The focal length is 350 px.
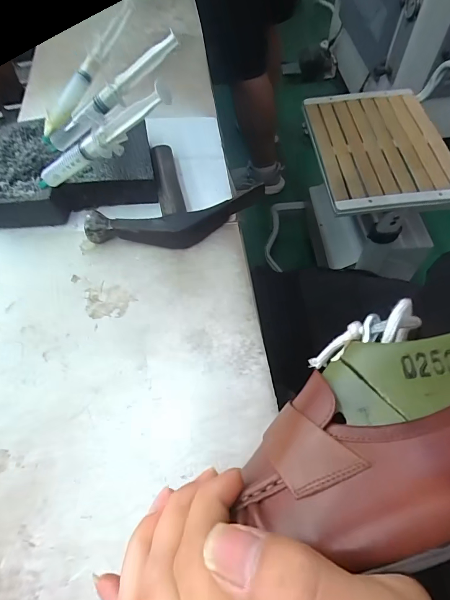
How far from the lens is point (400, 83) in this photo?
1155 millimetres

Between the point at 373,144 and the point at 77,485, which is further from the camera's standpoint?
the point at 373,144

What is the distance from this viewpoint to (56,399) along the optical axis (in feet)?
0.855

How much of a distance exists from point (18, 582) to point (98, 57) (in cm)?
43.8

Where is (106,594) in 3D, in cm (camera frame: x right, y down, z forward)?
(-5.8, 14.5, 17.3)

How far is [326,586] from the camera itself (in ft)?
0.344

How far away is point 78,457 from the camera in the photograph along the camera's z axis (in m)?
0.241

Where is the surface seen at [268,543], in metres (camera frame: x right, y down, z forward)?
(0.014, 0.081, 0.116)

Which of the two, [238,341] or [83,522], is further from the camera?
[238,341]

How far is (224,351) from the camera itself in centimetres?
27.5

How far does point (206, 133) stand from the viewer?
16.31 inches

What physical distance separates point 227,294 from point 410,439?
0.182 meters

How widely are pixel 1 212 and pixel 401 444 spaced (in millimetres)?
368

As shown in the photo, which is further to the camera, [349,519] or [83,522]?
[83,522]

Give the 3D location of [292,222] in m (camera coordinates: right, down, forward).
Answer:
(0.236, -0.270, 1.215)

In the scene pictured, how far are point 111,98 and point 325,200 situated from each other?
83.1 cm

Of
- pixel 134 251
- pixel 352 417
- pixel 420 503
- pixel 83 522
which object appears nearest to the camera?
pixel 420 503

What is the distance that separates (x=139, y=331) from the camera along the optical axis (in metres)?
0.287

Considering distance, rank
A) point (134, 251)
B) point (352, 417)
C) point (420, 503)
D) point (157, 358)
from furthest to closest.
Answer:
point (134, 251) → point (157, 358) → point (352, 417) → point (420, 503)

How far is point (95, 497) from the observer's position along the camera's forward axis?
0.756 ft

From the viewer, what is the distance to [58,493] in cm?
23.2

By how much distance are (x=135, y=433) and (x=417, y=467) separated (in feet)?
0.590

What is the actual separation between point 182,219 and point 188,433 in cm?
18.2
